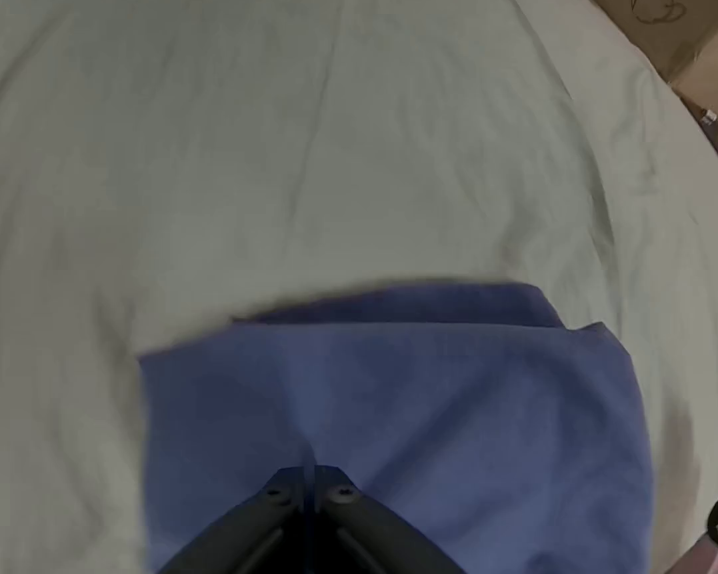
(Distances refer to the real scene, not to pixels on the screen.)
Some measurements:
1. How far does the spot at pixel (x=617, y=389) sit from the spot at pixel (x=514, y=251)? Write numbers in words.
one hundred one millimetres
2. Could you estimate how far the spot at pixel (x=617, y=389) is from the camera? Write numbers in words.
one hundred eighty-one millimetres
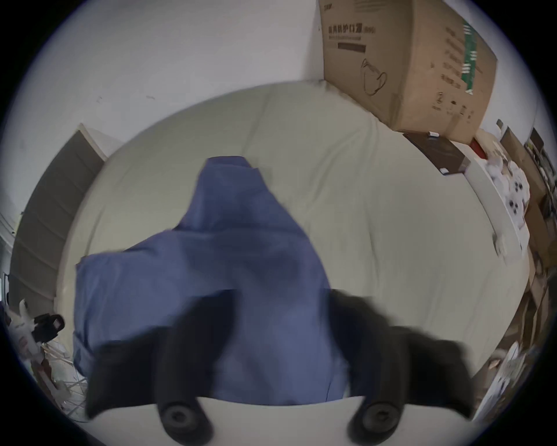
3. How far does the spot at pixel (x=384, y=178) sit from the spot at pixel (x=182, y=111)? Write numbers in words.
nine hundred twenty-four millimetres
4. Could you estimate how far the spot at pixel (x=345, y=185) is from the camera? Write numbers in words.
two hundred forty-six millimetres
